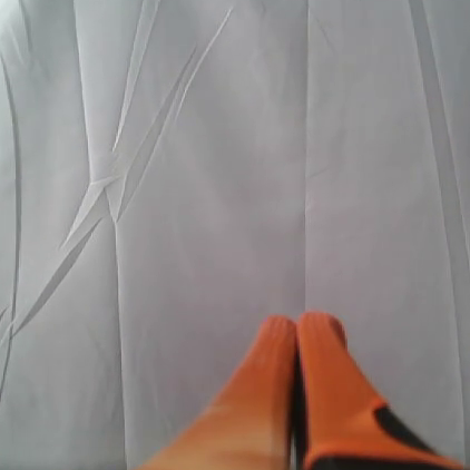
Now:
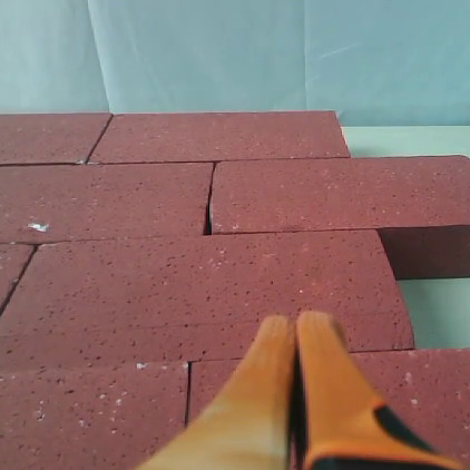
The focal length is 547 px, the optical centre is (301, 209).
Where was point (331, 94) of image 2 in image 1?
hidden
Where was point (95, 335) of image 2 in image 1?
out of view
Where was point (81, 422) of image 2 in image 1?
out of view
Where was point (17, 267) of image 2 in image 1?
out of view
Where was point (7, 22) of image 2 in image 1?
[49, 390]
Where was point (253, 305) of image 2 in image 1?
out of view
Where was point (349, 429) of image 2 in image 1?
on the gripper
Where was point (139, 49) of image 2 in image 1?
[160, 409]
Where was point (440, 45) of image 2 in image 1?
[423, 403]
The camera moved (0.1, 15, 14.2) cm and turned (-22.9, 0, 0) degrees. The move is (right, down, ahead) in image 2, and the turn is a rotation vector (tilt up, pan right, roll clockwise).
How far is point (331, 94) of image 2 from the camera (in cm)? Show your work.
Same point in image 1: hidden, so can't triangulate
Depth by eye ≈ 69.6 cm
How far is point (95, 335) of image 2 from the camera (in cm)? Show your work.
Same point in image 1: out of view, so can't triangulate
Depth by eye ≈ 30.8 cm
